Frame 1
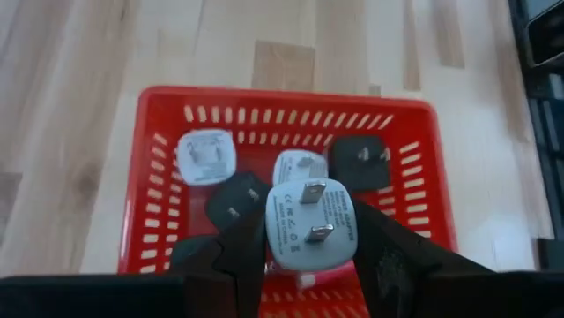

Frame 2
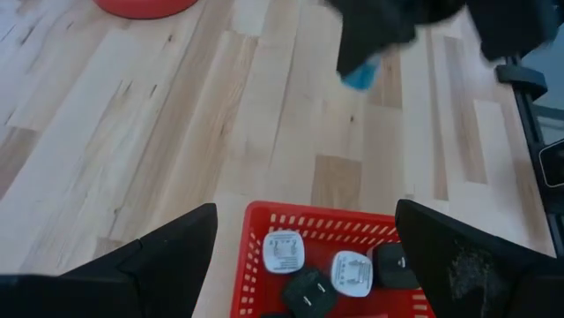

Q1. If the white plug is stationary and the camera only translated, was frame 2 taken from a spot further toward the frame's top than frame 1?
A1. Yes

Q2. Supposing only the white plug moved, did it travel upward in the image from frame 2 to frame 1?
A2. Yes

